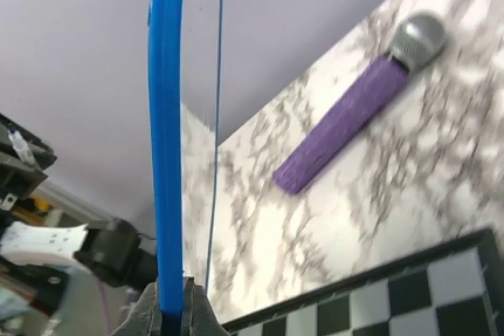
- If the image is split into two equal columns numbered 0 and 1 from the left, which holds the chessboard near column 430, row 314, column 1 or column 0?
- Column 1.
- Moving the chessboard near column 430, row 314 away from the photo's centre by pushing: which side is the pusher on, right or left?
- Left.
